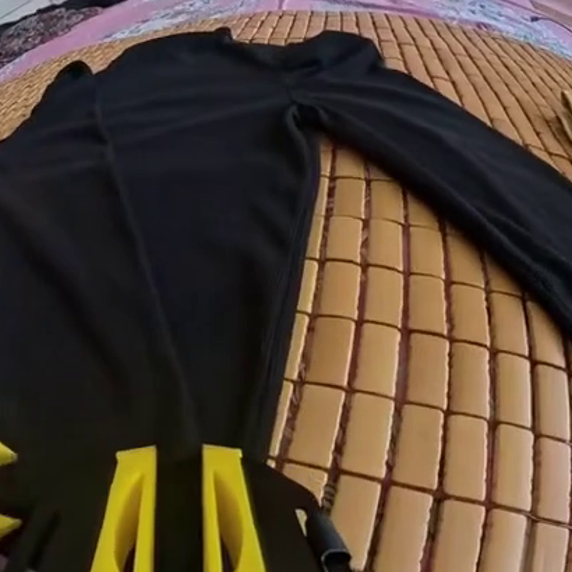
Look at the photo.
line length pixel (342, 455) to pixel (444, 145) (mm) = 250
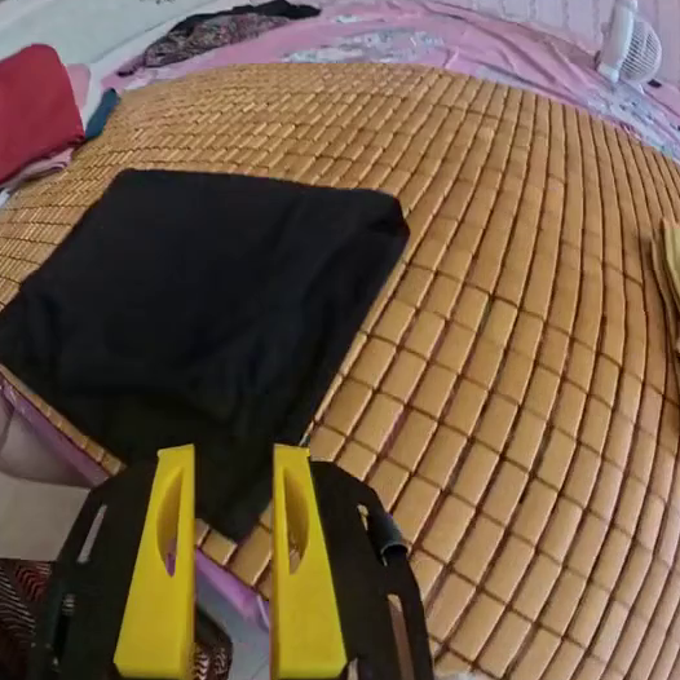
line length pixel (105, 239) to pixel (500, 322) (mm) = 428
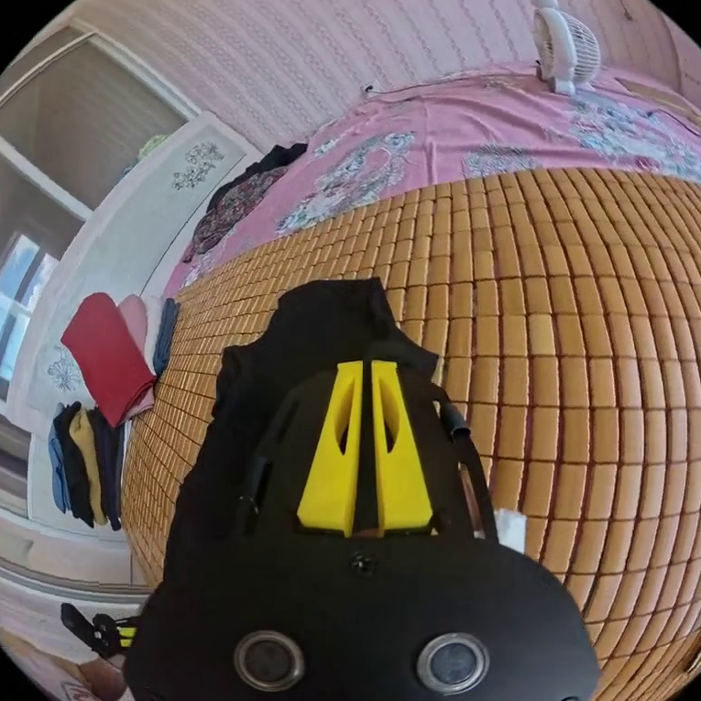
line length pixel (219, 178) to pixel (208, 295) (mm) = 1048
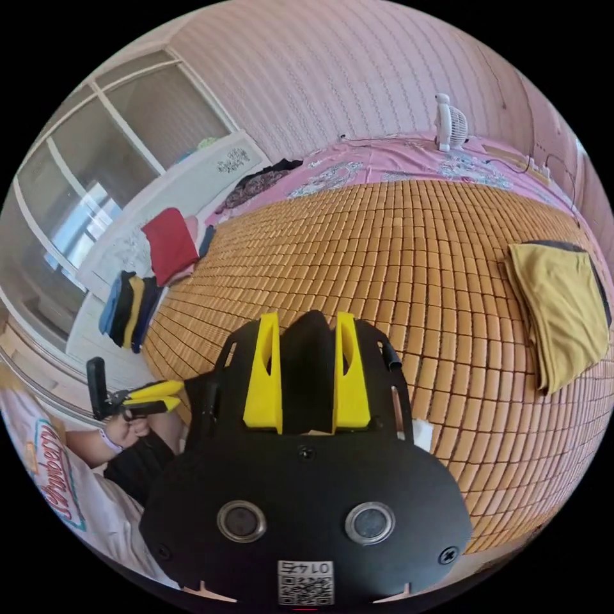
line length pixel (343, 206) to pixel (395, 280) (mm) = 325
